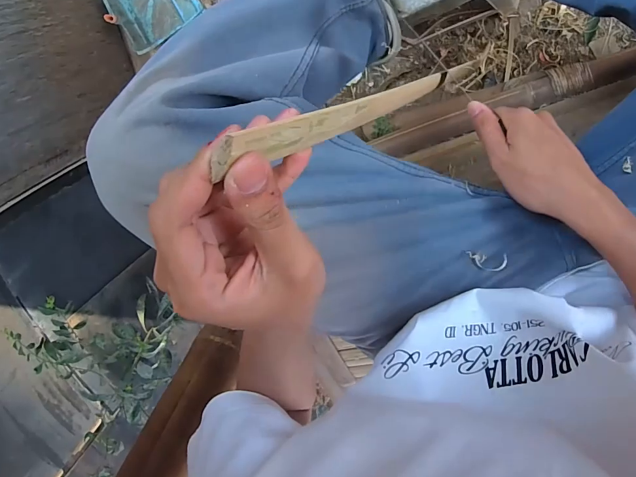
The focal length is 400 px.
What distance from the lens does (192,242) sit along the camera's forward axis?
145 millimetres

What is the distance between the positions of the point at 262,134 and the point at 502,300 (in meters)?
0.234

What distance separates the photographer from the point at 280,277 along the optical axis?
17.2 cm

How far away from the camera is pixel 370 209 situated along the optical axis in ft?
0.900

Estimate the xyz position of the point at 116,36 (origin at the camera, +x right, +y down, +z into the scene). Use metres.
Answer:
(-0.694, -0.635, 1.090)

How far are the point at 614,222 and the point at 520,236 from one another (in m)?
0.087

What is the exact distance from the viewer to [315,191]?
27.0 centimetres

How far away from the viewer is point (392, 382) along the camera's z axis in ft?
0.939

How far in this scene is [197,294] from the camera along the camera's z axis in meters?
0.151

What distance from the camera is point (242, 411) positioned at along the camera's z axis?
289mm

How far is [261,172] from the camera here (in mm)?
143

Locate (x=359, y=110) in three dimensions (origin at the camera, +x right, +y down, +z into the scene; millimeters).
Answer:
(20, -64, 195)

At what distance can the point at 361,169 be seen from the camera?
28.5 centimetres

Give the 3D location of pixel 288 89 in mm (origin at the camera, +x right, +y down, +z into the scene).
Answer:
(-26, -118, 306)

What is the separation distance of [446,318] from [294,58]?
243mm
